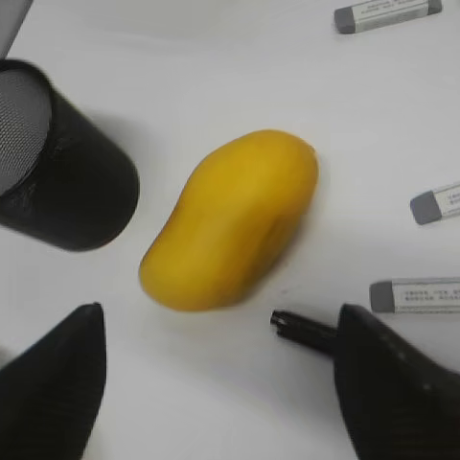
I need the approach-axis distance from the fingertips to the grey eraser at [424, 206]. -> approximately 136 millimetres
I need the approach-axis distance from the fingertips to the smooth yellow-orange mango. -> approximately 120 millimetres
What lateral offset do the fingertips have to make up to be aligned with the grey eraser at [424, 206]? -> 110 millimetres right
Which direction, left or right, aligns the end effector with the smooth yellow-orange mango? -> right
